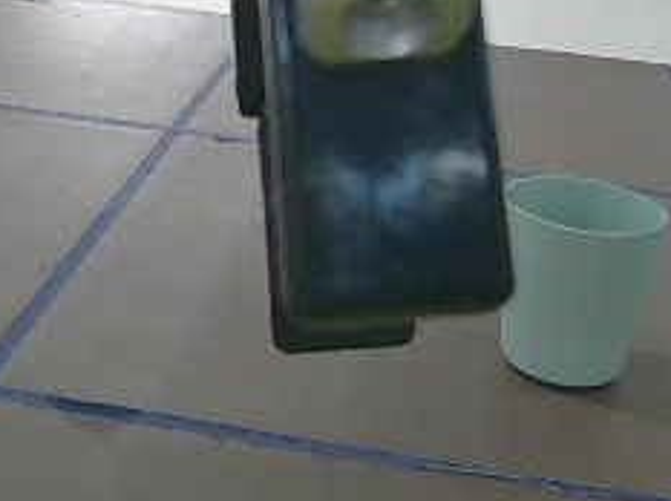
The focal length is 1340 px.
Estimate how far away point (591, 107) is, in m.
1.127
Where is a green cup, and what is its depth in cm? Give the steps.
Position in the image: (580, 234)
Edges: (579, 388), (588, 180)
Span in pixels = sqrt((588 - 579)^2 + (388 - 180)^2) = 208 px
Real span: about 10.1 cm
Depth = focal length * real span / span in pixels = 1340 * 10.1 / 208 = 65.1 cm
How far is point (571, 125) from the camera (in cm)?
106.6
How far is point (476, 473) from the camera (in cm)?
55.8
